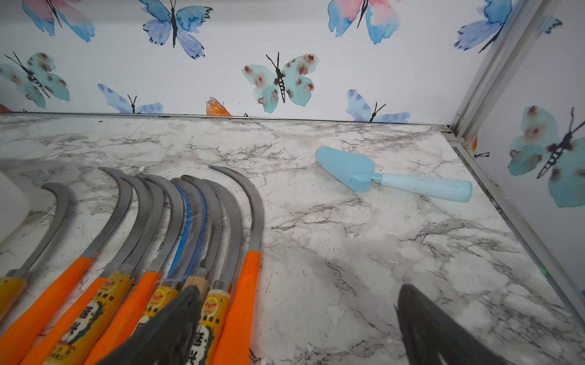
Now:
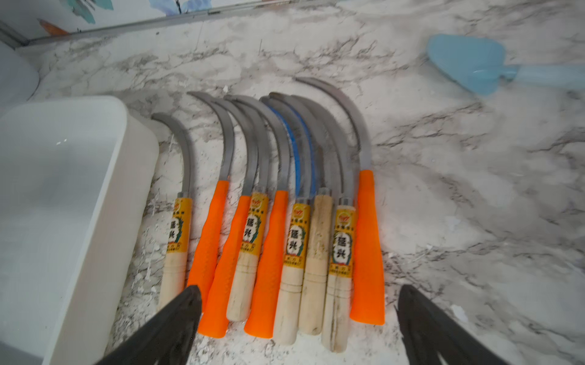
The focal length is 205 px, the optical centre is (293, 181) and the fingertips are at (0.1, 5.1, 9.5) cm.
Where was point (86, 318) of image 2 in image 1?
out of view
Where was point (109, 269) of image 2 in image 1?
out of view
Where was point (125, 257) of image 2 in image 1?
out of view
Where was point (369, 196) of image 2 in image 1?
[251, 280]
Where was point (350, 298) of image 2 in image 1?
out of view
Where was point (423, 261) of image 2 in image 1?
out of view
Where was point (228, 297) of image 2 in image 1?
out of view
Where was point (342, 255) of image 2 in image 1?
[191, 360]
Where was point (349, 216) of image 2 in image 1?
[216, 303]
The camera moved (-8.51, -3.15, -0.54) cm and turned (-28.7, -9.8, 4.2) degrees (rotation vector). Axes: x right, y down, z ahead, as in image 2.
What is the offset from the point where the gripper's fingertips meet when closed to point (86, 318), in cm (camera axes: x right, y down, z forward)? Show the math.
Same point in image 1: out of view, so can't triangulate
Estimated depth ≈ 21.3 cm
Right of the camera ≈ -21.5 cm
Down from the camera ≈ 13.3 cm
Offset = (right, down, depth) − fingertips = (-21.5, 13.3, 21.3) − (0.1, 5.1, 9.5) = (-21.6, 8.2, 11.8) cm
Would the fingertips close on that exact spot? no
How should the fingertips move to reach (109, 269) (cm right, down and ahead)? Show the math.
Same point in image 1: out of view, so can't triangulate
Estimated depth ≈ 23.5 cm
Right of the camera ≈ -21.2 cm
Down from the camera ≈ 9.4 cm
Offset = (right, down, depth) − fingertips = (-21.2, 9.4, 23.5) − (0.1, 5.1, 9.5) = (-21.3, 4.3, 14.0) cm
Would the fingertips close on that exact spot? no
